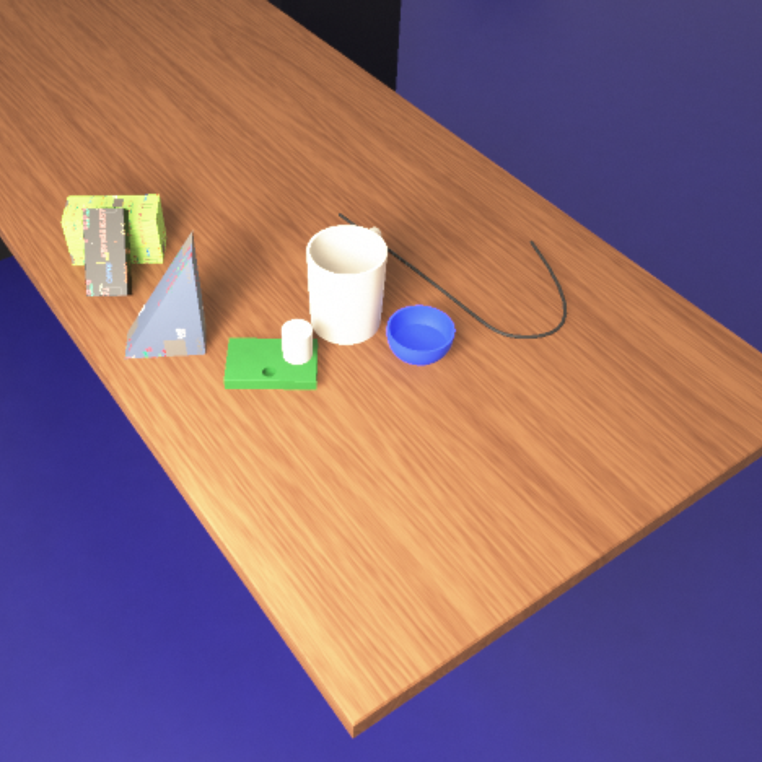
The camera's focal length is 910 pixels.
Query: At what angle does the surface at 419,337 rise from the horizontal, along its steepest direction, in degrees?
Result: 0 deg
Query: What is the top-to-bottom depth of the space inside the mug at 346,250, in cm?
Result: 10.0 centimetres
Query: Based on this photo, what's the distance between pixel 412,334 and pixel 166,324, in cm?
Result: 27.6 centimetres
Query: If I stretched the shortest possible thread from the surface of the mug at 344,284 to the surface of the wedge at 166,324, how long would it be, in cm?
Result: 11.8 centimetres
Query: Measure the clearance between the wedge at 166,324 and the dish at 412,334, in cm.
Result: 20.3 centimetres
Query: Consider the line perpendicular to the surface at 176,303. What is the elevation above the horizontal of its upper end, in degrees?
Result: 0 deg
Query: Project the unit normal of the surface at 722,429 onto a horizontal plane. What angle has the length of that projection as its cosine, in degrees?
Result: 90 deg
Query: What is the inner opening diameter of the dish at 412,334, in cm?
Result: 7.0 centimetres
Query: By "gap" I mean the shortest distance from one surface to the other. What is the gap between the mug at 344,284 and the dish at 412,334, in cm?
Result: 1.4 centimetres
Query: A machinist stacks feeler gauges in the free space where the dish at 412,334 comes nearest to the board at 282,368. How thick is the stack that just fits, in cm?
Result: 7.7 centimetres
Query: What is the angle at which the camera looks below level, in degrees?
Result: 47 deg
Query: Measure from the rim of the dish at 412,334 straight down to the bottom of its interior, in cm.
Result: 2.3 centimetres
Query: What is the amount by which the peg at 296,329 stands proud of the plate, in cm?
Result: 3.6 centimetres
